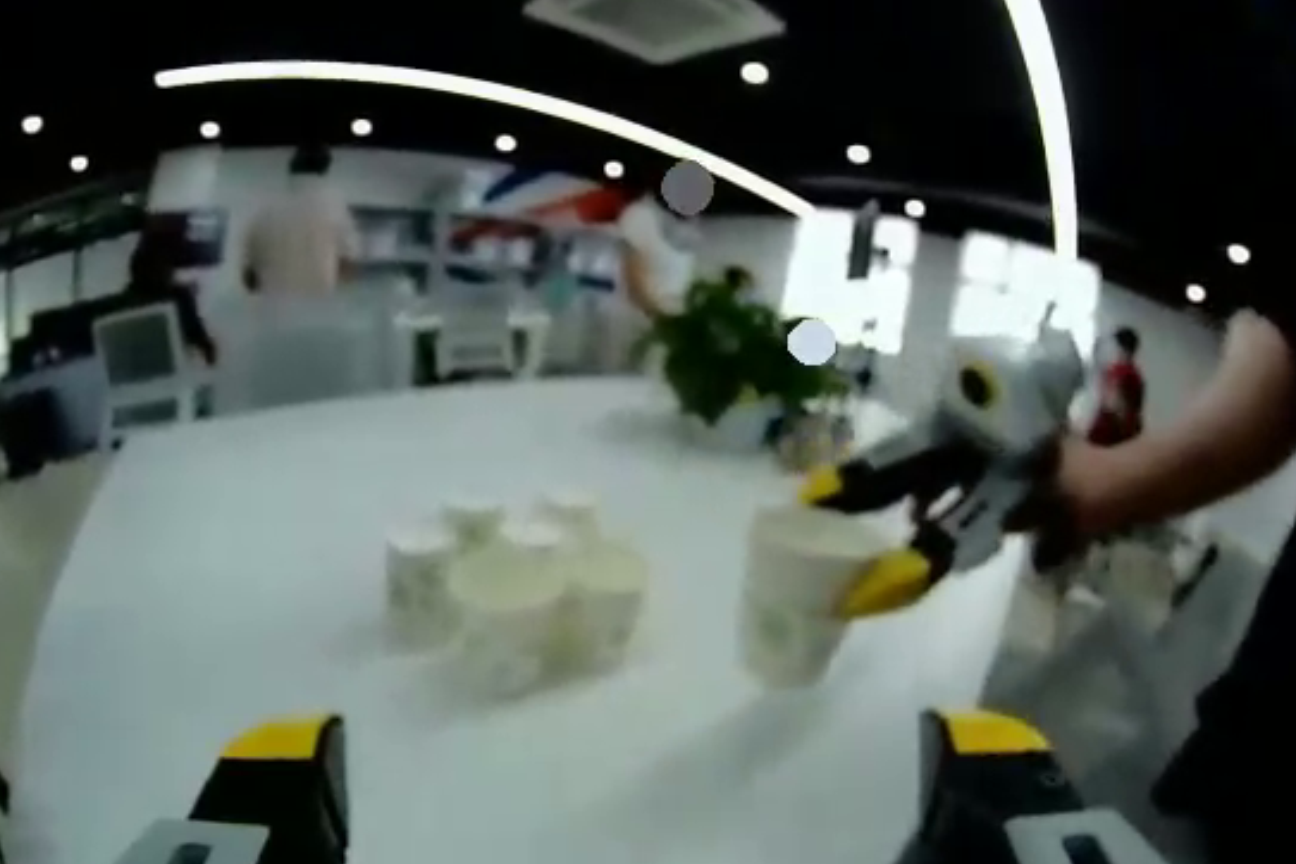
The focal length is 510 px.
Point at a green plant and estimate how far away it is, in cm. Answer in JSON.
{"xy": [724, 344], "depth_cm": 79.1}
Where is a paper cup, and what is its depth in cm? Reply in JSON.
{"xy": [597, 614], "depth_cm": 33.7}
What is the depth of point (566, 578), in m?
0.33
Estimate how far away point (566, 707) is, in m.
0.33
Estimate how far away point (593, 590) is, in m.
0.33
